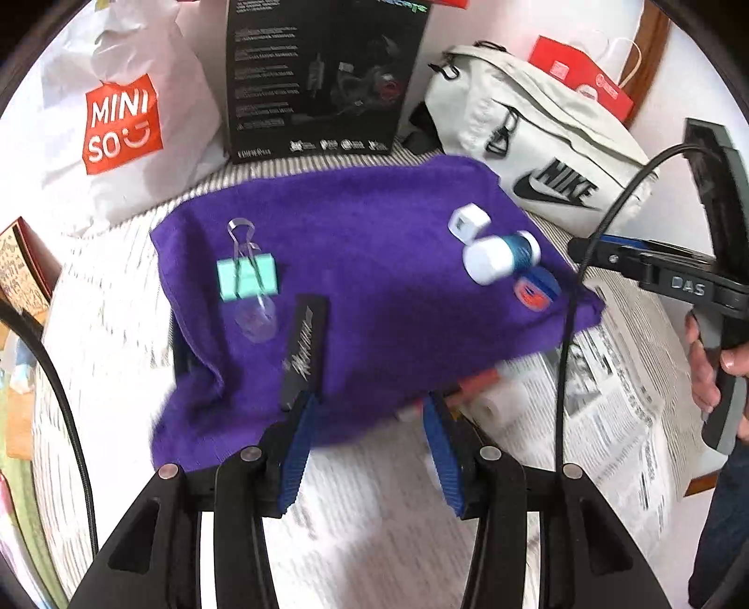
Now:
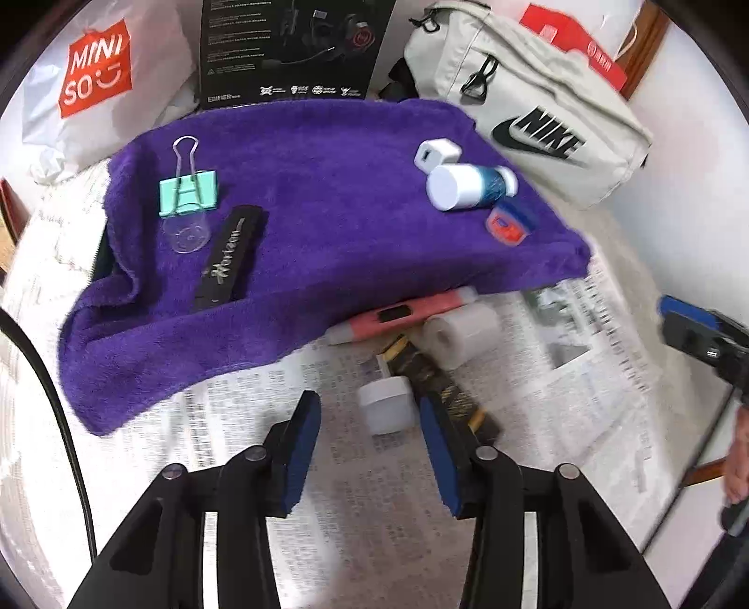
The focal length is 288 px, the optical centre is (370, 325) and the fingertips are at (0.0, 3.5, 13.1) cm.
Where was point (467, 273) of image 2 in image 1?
[505, 348]
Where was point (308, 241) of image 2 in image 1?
[371, 329]
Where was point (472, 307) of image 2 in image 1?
[509, 381]
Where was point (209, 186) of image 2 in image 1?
[269, 271]
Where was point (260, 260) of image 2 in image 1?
[333, 352]
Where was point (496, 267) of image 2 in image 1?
[528, 338]
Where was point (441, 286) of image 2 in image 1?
[483, 363]
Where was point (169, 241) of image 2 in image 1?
[238, 327]
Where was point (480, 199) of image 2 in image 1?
[510, 272]
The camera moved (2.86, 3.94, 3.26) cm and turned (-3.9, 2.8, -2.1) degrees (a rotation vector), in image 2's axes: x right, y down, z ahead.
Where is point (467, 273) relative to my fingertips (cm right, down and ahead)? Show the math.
In image 1: (505, 348)
Lens distortion: too large to triangulate
Depth ≈ 14.8 cm
Right of the camera ≈ 5.3 cm
Down from the camera ≈ -2.8 cm
Offset = (right, down, depth) − fingertips = (5.3, -2.8, 14.8) − (0.0, 3.5, 13.1) = (5.3, -6.3, 1.7) cm
Would the fingertips close on that exact spot? no
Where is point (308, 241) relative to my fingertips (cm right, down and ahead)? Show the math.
In image 1: (371, 329)
Lens distortion: small
Corrected for the turn = (371, 329) rotated by (3.9, -2.8, 2.1) degrees = (357, 309)
Disparity in y = 309 − 241 = 68 px
Pixels from centre = 309 − 325 = -16 px
Depth = (focal length × move down − pixels from centre × move ahead) ÷ disparity = (288 × 3.94 − (-16) × 3.26) ÷ 68 = (1134.72 − (-52.16)) ÷ 68 = 1186.88 ÷ 68 = 17.5 cm
Right of the camera ≈ -3.9 cm
Down from the camera ≈ -5.3 cm
Offset = (right, down, depth) − fingertips = (-3.9, -5.3, 17.5) − (0.0, 3.5, 13.1) = (-3.9, -8.8, 4.4) cm
Would the fingertips close on that exact spot? no
